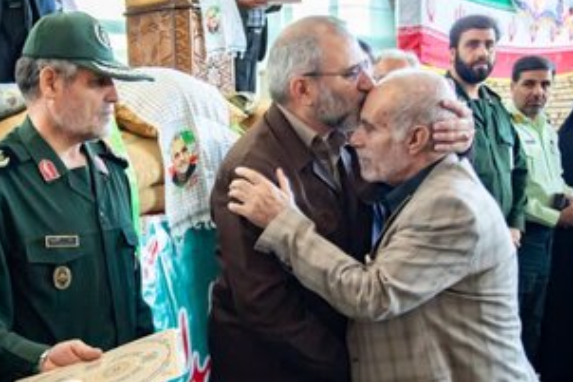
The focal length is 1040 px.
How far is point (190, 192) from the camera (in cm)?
282.4
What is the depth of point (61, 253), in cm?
208.4
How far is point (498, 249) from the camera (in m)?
2.010
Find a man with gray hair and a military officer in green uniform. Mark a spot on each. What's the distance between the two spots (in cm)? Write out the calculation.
Man with gray hair: at (266, 297), depth ≈ 209.6 cm
Military officer in green uniform: at (488, 118), depth ≈ 349.3 cm
Offset across the image ≈ 99.0 cm
Depth offset = 349.3 - 209.6 = 139.7 cm
Total distance = √(offset across the image² + depth offset²) = √(99.0² + 139.7²) = 171.2 cm
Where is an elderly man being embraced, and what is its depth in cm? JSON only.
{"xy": [424, 308], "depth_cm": 201.6}
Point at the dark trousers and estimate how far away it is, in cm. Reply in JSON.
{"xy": [534, 284], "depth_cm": 381.8}
